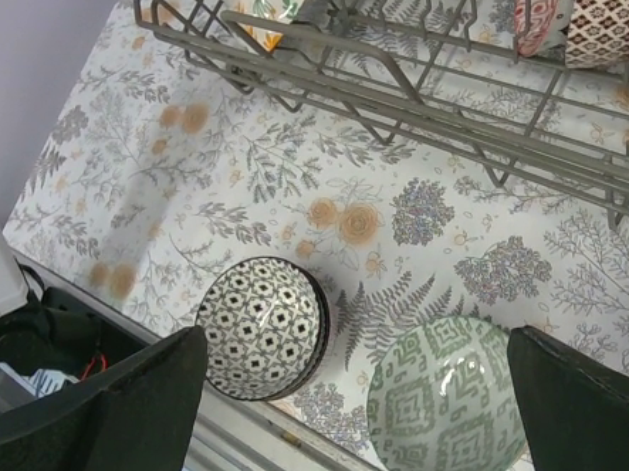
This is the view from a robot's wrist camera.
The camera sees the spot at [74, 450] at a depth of 84 mm.
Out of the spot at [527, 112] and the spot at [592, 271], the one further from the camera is the spot at [527, 112].
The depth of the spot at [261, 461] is 484 mm.
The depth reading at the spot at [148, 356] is 118 mm.
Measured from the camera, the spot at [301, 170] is 557 mm away.
